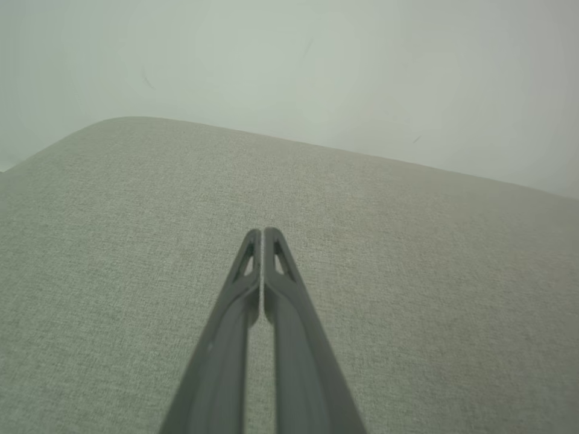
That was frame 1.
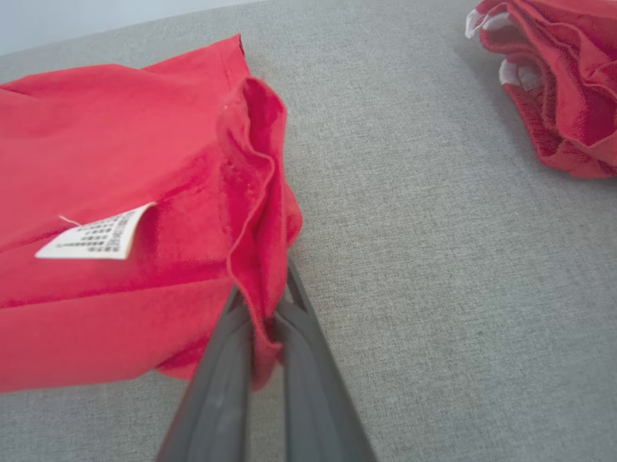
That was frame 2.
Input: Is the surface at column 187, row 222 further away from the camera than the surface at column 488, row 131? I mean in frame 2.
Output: no
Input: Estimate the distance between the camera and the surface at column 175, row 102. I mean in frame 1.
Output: 600 millimetres
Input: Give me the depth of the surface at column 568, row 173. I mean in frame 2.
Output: 195 millimetres
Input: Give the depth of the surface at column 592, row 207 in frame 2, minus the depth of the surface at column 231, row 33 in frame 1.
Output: -352 millimetres
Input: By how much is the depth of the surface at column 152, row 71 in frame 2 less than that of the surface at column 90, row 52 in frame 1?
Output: 304 millimetres
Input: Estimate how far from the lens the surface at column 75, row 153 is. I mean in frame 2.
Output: 196 millimetres
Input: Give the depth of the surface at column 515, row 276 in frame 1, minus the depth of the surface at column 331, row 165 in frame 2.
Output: 80 millimetres
